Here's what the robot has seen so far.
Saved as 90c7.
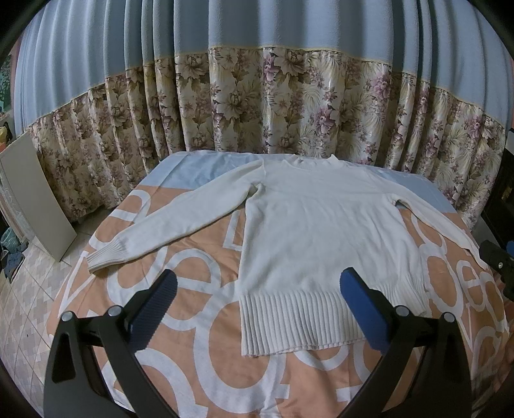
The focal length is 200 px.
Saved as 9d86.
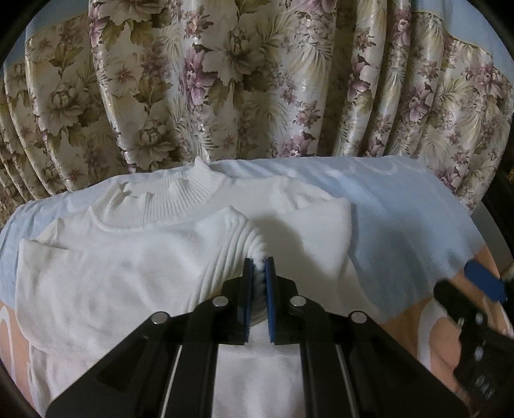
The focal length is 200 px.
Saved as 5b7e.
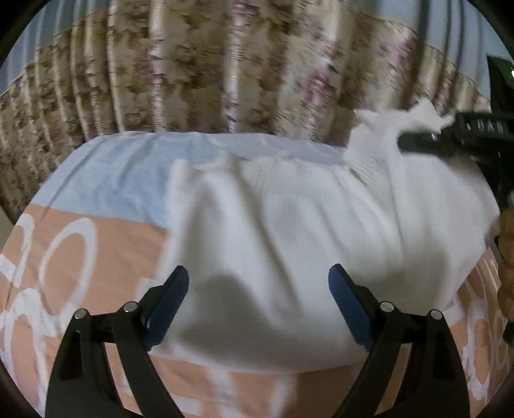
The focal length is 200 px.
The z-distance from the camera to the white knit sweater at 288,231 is 19 cm.
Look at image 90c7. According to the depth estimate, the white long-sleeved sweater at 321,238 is 35 cm from the camera.
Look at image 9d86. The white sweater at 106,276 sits 14 cm from the camera.
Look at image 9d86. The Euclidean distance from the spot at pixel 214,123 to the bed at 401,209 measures 35 cm.
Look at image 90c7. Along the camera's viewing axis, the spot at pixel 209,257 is 33 cm out.
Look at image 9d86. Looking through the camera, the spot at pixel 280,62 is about 33 cm away.
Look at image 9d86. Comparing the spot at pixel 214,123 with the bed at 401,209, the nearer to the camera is the bed at 401,209.
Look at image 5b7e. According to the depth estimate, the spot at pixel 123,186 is 23 cm from the camera.
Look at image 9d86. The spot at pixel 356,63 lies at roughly 30 cm from the camera.
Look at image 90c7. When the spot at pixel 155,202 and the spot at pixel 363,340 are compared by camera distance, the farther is the spot at pixel 155,202.
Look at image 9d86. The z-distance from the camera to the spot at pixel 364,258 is 17 cm.
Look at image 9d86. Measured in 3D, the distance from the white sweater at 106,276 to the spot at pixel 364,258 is 26 cm.
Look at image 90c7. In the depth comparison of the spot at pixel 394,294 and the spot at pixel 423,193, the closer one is the spot at pixel 394,294.
